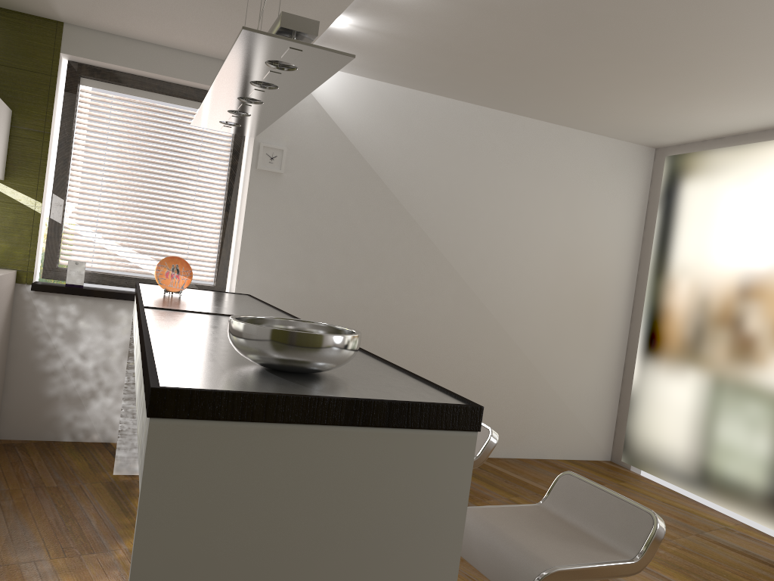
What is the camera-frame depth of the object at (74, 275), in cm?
437.1
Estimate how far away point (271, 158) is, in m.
4.615
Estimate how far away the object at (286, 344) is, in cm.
158.5
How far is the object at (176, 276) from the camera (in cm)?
332.9
